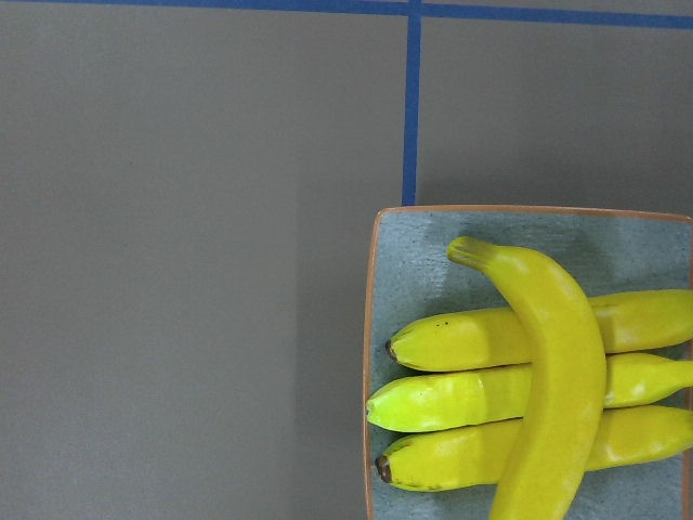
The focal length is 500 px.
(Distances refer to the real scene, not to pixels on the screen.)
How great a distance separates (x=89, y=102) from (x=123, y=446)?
0.26m

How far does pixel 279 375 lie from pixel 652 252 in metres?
0.27

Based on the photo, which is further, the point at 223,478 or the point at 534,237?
the point at 223,478

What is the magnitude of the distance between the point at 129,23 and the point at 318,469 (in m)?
0.36

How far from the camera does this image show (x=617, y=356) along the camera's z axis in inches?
12.11

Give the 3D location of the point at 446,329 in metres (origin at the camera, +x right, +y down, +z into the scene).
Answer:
(0.061, 0.041, 0.307)

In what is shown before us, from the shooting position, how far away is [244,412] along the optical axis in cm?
37.8

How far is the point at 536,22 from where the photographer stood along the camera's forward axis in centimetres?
37.7

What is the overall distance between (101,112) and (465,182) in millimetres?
276

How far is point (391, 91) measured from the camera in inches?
14.79

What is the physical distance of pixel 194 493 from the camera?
1.237 feet

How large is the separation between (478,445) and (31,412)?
12.71 inches

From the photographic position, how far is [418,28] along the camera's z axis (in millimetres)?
376

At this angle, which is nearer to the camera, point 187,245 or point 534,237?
point 534,237

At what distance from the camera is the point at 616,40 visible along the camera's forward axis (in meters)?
0.38

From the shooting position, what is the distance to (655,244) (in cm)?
32.1

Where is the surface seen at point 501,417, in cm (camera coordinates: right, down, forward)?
(9.5, 9.5, 30.9)

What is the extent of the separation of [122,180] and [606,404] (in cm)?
36.2

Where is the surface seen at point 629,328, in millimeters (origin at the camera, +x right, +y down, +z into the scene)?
(170, 40, 301)

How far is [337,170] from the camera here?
1.233 ft

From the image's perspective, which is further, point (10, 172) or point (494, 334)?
point (10, 172)
